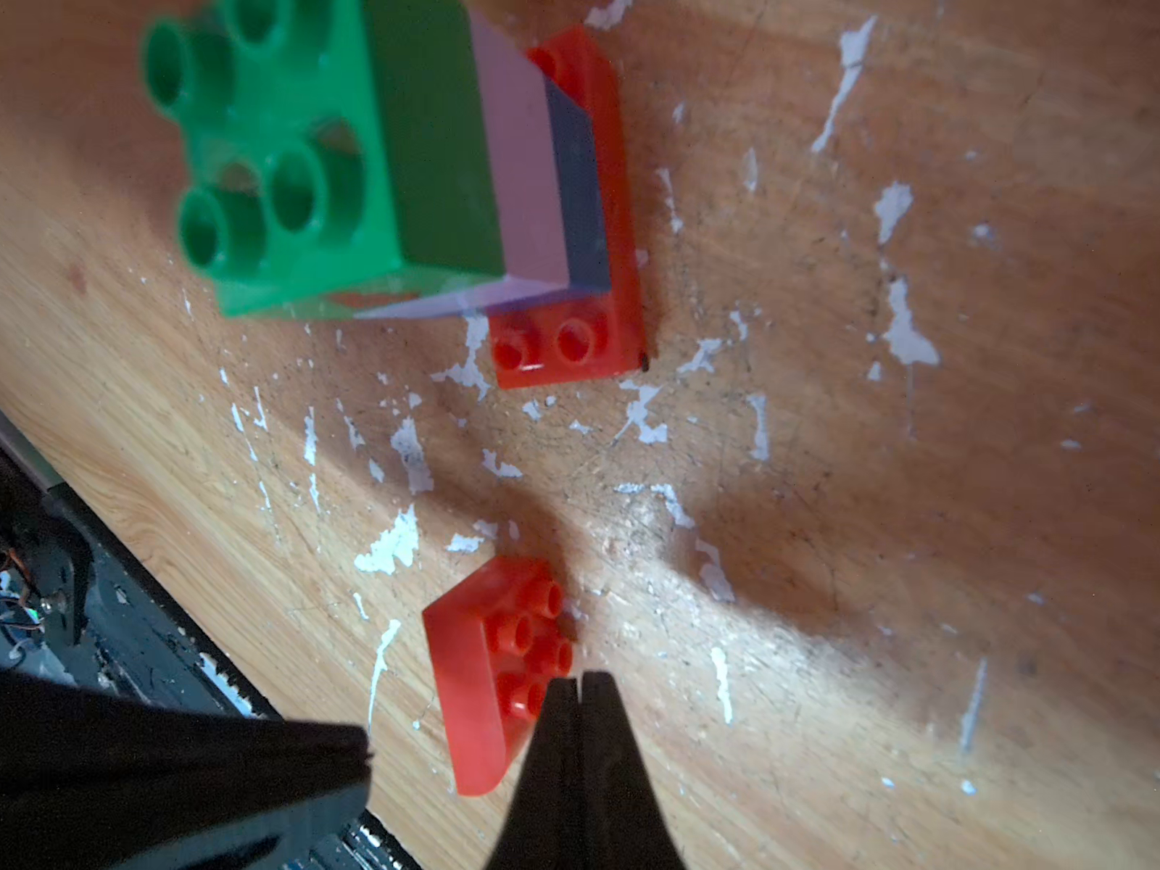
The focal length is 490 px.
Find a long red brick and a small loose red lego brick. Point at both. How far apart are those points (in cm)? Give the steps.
Long red brick: at (578, 346), depth ≈ 10.3 cm
Small loose red lego brick: at (481, 678), depth ≈ 11.7 cm
Difference across the image ≈ 7.6 cm
Depth difference = 11.7 - 10.3 = 1.4 cm
Distance = √(difference across the image² + depth difference²) = √(7.6² + 1.4²) = 7.7 cm
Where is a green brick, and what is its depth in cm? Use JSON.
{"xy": [292, 151], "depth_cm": 4.7}
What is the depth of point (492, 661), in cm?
11.6
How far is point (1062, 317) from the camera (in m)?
0.085
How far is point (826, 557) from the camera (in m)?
0.108
